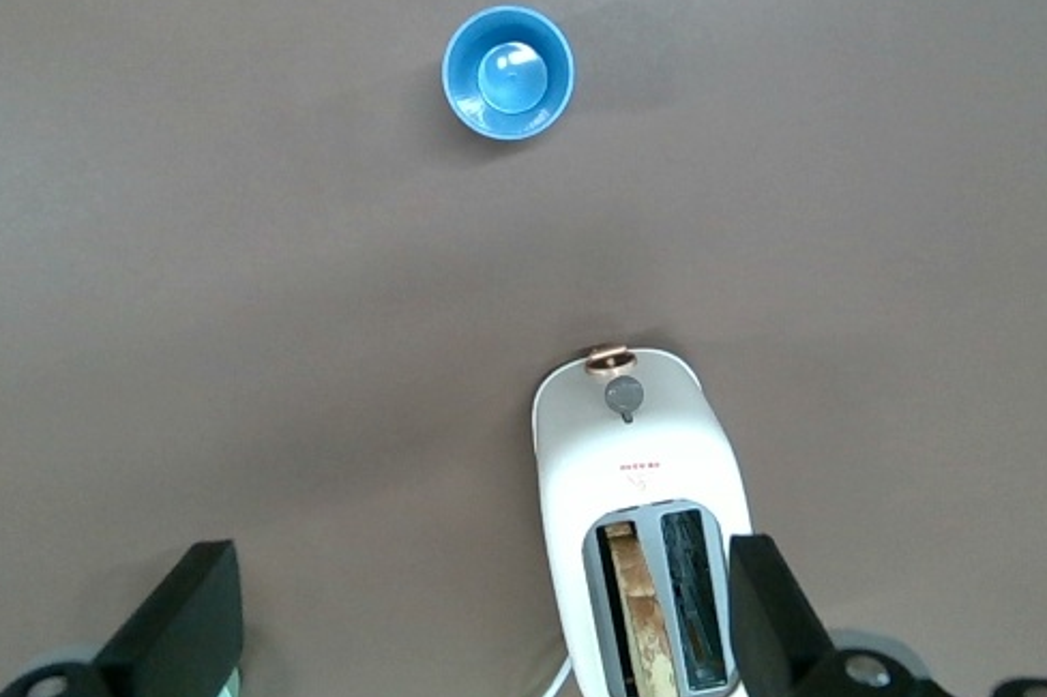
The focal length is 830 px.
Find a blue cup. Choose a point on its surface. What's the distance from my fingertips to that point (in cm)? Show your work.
Where the fingertips would meet: pixel (485, 552), depth ≈ 16.4 cm
Blue cup: pixel (507, 58), depth ≈ 59.2 cm
Ahead = object depth − fingertip depth = 59.2 − 16.4 = 42.8 cm
Right of the fingertips ≈ -1.2 cm
Down from the fingertips ≈ -19.6 cm
Straight-line distance = √(ahead² + right² + down²) = √(42.8² + (-1.2)² + (-19.6)²) = 47.1 cm
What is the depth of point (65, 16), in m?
0.611
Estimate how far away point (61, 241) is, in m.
0.647
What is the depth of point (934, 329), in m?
0.650
